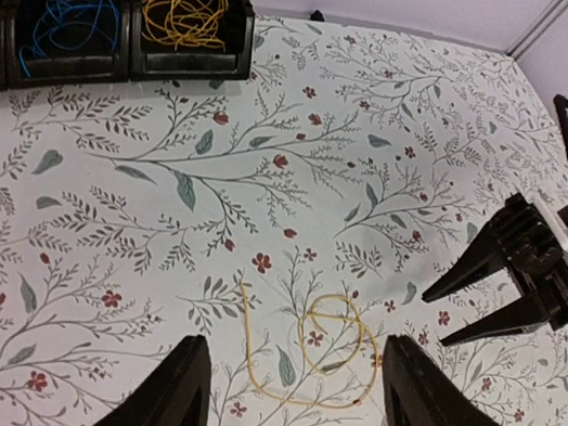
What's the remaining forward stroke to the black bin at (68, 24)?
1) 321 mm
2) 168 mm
1) 321 mm

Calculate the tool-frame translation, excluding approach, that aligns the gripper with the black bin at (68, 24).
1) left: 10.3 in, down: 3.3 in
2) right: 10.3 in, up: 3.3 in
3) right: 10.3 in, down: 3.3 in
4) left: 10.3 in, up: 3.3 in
4) left: 10.3 in, up: 3.3 in

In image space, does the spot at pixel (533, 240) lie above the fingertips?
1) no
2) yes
2) yes

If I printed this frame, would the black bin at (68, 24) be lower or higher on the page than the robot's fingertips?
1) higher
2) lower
1) higher

